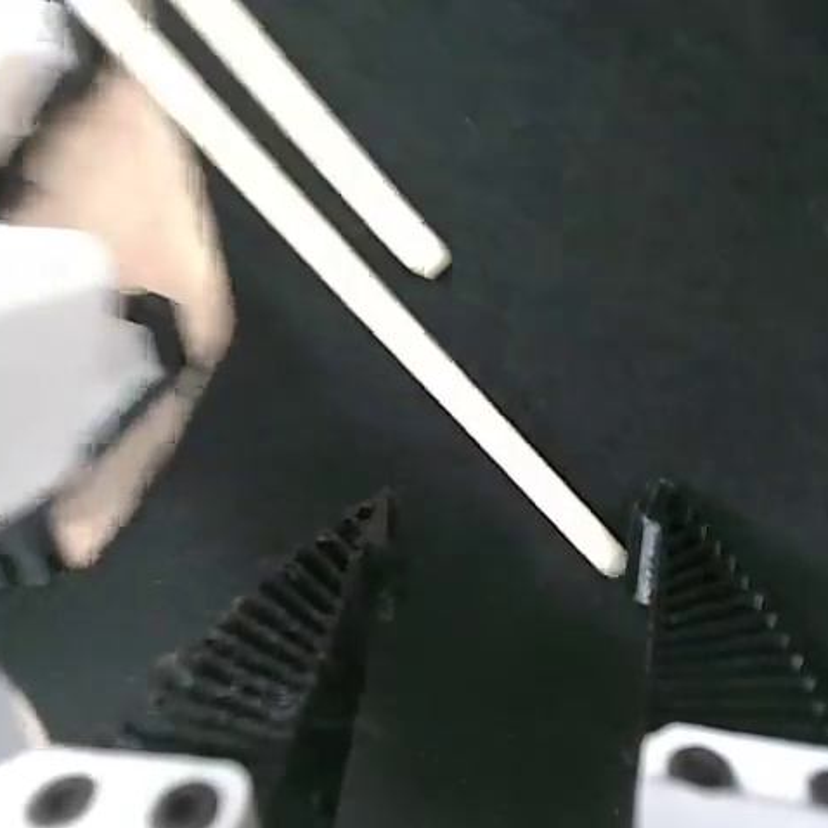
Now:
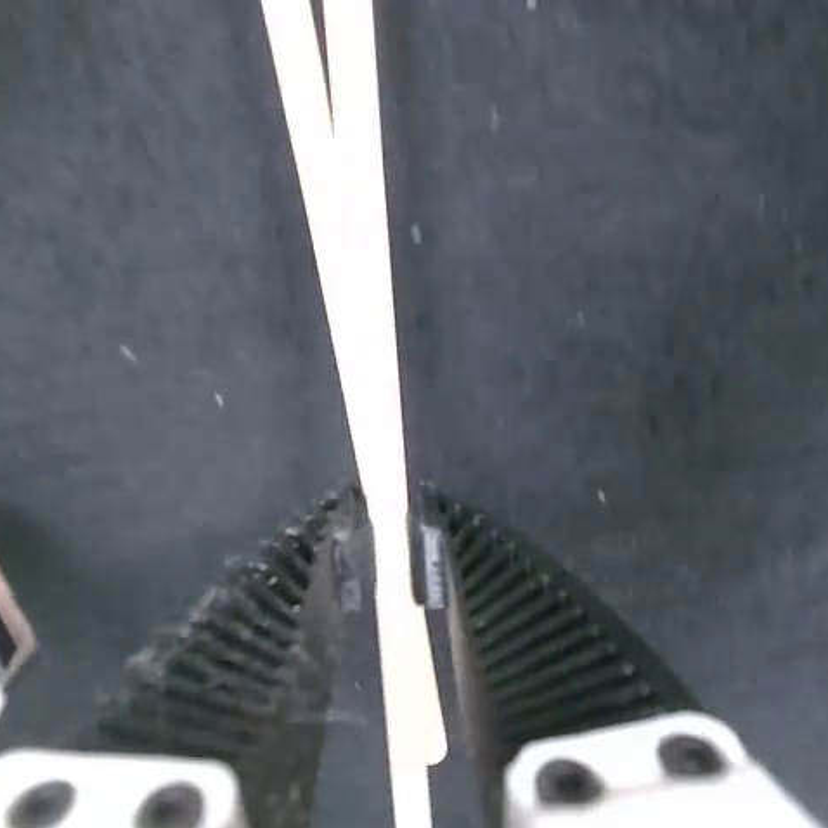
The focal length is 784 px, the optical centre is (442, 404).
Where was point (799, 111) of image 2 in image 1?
out of view
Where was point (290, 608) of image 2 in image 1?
on the gripper
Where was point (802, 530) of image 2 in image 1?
out of view
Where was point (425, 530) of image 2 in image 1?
moved
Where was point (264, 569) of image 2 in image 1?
on the gripper
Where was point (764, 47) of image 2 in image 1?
out of view
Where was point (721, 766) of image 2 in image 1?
on the gripper
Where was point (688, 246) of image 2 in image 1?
out of view
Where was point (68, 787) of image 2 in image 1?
on the gripper
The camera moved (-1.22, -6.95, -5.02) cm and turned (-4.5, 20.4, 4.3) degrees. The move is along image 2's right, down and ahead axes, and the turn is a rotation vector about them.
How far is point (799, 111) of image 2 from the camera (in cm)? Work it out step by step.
Match in image 1: out of view, so can't triangulate
Depth by eye ≈ 13.1 cm
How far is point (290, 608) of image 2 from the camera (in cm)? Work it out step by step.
Match in image 1: it moves with the camera, so can't triangulate
Depth by eye ≈ 10.1 cm
